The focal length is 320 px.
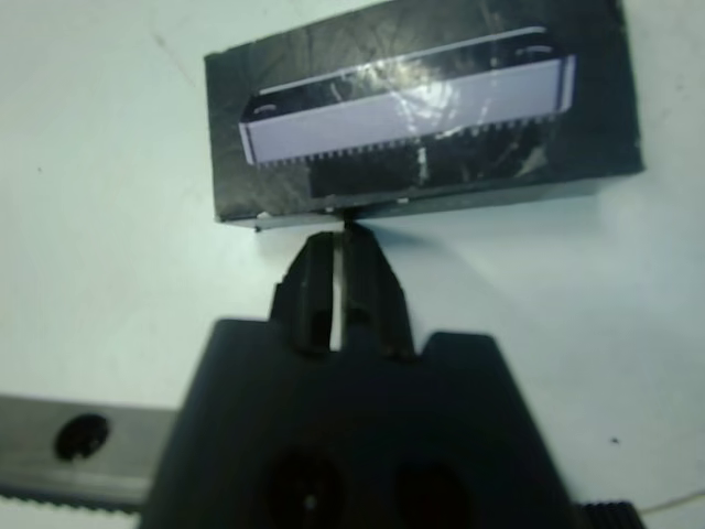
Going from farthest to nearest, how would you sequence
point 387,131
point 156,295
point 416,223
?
1. point 156,295
2. point 416,223
3. point 387,131

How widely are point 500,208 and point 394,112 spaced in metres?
0.044

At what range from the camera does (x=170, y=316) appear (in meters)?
0.137

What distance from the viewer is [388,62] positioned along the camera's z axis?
0.082 metres

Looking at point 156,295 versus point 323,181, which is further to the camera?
point 156,295

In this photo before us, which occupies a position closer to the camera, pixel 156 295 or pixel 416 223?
pixel 416 223

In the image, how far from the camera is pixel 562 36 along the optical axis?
6.9 cm

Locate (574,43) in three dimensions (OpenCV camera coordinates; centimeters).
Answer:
(5.2, -4.8, 6.9)

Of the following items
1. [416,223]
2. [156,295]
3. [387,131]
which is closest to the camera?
[387,131]

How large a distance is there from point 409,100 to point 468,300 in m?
0.061

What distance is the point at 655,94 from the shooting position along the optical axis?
8.5cm

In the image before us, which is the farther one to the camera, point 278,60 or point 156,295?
point 156,295

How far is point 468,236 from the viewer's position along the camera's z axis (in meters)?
0.101

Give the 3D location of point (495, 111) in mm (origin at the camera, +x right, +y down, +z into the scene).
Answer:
(37, -36, 75)

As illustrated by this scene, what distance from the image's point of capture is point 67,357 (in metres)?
0.156

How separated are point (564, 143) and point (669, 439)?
0.090 meters

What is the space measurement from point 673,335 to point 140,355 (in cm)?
18.8

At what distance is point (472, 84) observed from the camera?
7.6 centimetres

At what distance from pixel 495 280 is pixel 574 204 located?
30mm

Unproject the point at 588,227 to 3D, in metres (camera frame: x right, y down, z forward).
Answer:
(0.072, -0.011, 0.092)

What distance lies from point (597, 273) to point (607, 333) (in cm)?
1.7

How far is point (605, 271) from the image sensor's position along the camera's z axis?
91mm

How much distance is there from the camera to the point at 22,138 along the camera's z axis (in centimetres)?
15.7
